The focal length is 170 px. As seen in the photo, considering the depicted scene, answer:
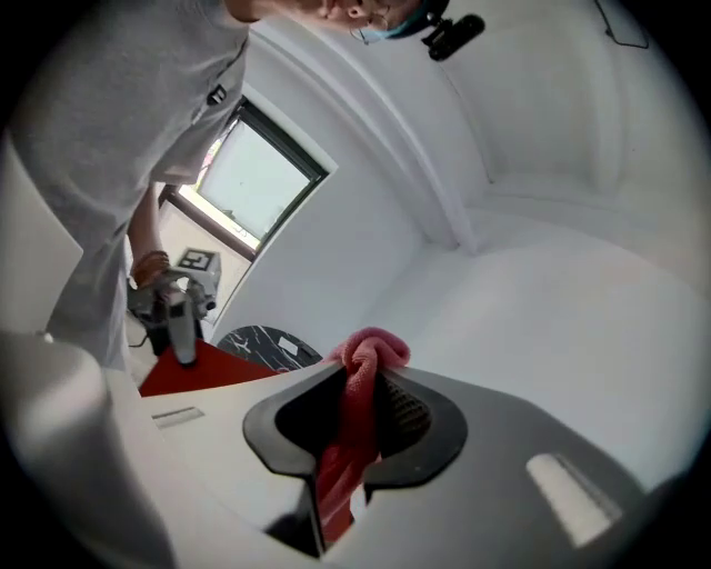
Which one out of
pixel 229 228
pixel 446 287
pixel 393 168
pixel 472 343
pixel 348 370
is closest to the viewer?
pixel 348 370

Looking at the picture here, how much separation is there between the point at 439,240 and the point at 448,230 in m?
0.220

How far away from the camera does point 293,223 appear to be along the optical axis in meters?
1.043

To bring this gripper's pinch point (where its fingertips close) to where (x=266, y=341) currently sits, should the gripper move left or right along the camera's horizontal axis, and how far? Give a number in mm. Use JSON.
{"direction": "left", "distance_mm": 499}

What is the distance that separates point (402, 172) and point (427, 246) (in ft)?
2.560

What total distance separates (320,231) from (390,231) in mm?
596

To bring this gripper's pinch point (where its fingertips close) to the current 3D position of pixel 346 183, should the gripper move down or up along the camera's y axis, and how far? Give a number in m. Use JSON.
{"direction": "up", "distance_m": 0.743}

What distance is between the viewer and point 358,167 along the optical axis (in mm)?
1047

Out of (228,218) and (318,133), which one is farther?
(228,218)

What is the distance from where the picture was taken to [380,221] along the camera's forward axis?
4.262ft

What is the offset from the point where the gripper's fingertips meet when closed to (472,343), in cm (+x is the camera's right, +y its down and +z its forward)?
(67.6, 29.6, 71.2)

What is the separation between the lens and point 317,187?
107.5 cm

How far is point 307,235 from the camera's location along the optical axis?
1.108 m

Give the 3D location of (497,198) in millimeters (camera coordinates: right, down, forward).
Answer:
(1317, -791, 1194)

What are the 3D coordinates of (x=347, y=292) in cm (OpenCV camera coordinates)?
(-7.5, 8.4, 143.2)

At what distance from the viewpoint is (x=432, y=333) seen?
1036 millimetres

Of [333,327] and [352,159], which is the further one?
[333,327]

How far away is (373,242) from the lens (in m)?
1.349

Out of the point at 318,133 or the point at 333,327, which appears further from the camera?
the point at 333,327

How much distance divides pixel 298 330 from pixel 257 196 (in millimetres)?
1238

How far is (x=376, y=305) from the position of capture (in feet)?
5.178

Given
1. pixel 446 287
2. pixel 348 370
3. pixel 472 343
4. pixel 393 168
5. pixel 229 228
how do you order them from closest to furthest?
pixel 348 370, pixel 472 343, pixel 393 168, pixel 446 287, pixel 229 228

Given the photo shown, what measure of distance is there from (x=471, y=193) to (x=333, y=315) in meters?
1.712

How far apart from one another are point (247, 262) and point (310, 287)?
59.7 centimetres

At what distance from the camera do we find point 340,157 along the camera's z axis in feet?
3.180

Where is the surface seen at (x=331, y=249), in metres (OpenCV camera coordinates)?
(-0.181, -0.250, 1.228)

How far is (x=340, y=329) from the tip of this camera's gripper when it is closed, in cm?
151.4
